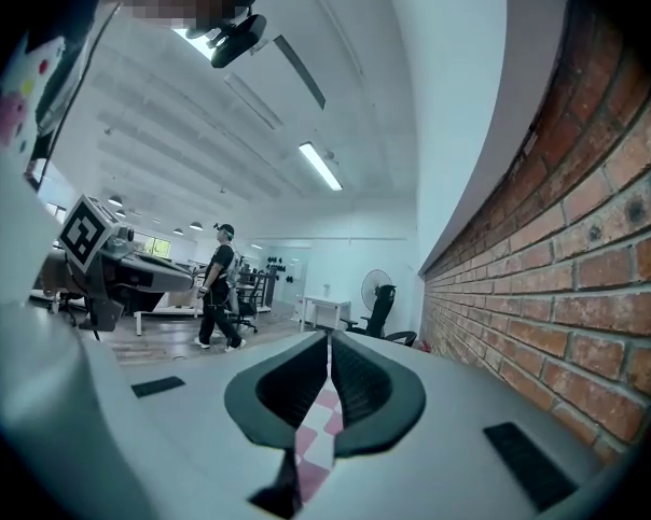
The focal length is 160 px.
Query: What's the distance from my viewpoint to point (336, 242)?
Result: 3.83 metres
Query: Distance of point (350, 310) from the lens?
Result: 3.39 metres
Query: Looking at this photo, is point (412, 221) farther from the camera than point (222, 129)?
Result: yes
